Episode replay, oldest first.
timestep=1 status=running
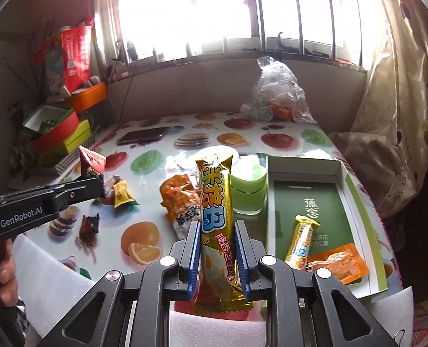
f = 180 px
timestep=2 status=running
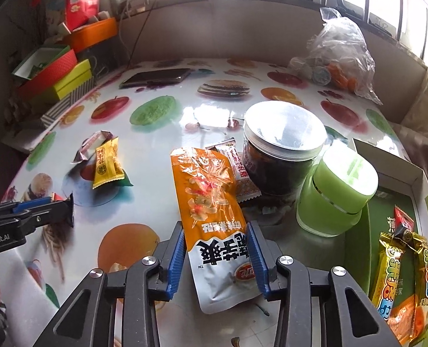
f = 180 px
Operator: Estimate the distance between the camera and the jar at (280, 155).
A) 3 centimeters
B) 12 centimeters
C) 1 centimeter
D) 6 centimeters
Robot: B)
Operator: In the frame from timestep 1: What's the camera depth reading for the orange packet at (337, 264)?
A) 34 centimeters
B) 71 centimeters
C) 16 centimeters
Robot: C)
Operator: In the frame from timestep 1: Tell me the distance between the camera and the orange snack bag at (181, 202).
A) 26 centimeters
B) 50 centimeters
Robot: A)
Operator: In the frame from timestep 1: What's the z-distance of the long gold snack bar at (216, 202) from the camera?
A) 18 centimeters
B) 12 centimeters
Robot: B)
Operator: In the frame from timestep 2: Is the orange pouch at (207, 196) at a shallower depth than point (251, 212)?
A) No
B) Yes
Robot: B)
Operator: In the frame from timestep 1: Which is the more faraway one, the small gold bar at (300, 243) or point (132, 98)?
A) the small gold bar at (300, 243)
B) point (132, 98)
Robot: B)
